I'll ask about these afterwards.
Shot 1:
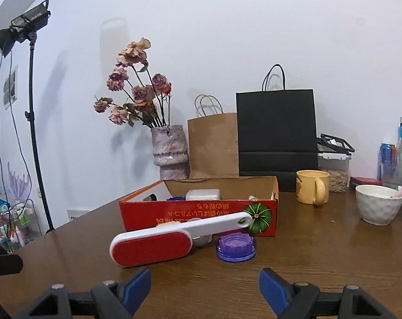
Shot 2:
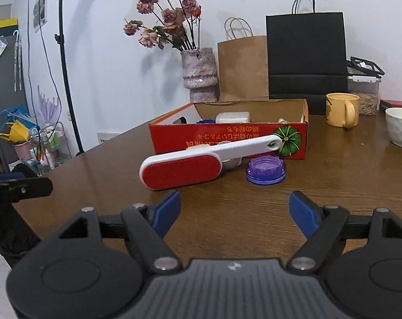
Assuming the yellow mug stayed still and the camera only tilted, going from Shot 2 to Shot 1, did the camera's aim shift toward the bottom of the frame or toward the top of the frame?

toward the top of the frame

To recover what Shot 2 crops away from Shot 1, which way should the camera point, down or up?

up

